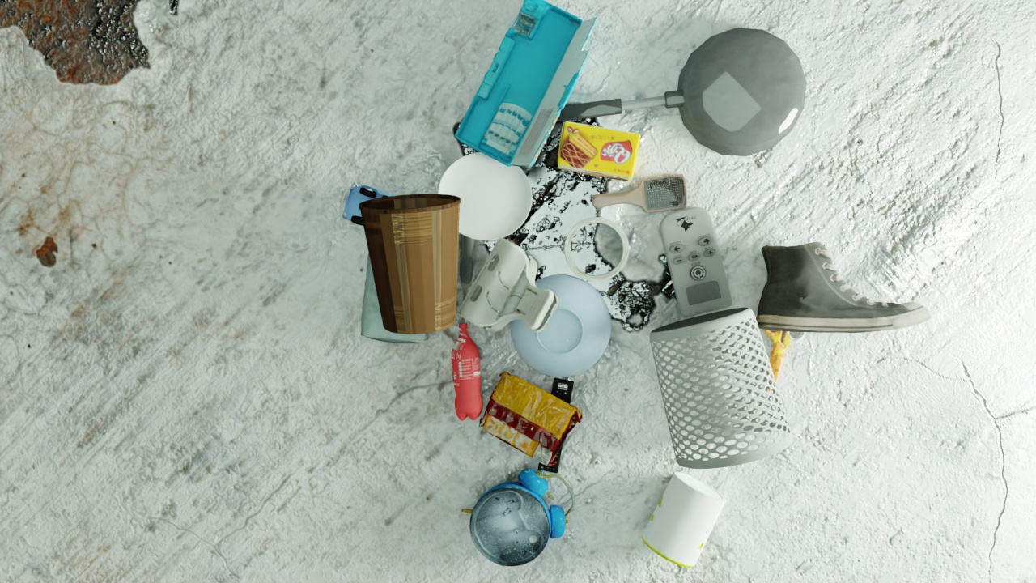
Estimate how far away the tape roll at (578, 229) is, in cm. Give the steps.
Edges: (564, 249), (629, 249)
True size ≈ 9.5 cm
Size in pixels = 629 - 564 = 65 px
Focal length ≈ 740 px
Depth = focal length * true size / size in pixels = 740 * 9.5 / 65 = 108.2 cm
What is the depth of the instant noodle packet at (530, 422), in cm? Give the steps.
Edges: (487, 403), (565, 439)
True size ≈ 12.4 cm
Size in pixels = sqrt((565 - 487)^2 + (439 - 403)^2) = 86 px
Depth = focal length * true size / size in pixels = 740 * 12.4 / 86 = 106.7 cm
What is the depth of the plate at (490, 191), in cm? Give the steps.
Edges: (438, 193), (532, 193)
True size ≈ 13.5 cm
Size in pixels = 532 - 438 = 94 px
Depth = focal length * true size / size in pixels = 740 * 13.5 / 94 = 106.3 cm
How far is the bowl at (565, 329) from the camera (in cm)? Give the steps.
Edges: (563, 274), (563, 378)
True size ≈ 14.7 cm
Size in pixels = 378 - 274 = 104 px
Depth = focal length * true size / size in pixels = 740 * 14.7 / 104 = 104.6 cm
